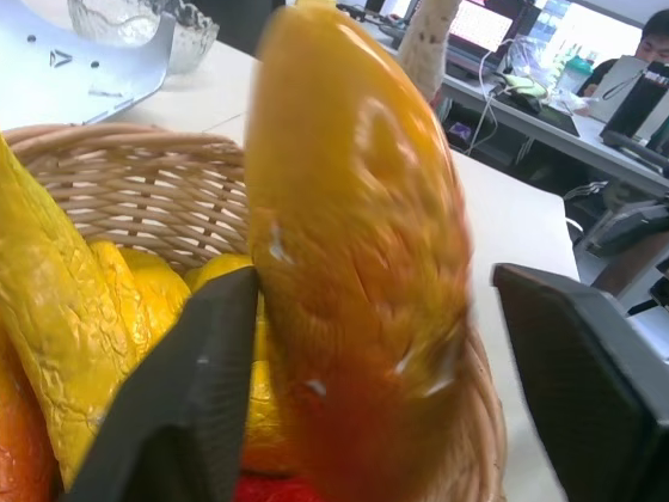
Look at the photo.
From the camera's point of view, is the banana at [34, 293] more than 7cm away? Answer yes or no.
yes
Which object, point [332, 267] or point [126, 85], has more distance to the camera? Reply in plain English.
Point [126, 85] is farther.
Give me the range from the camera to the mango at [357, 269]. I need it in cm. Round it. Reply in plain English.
8cm, roughly.
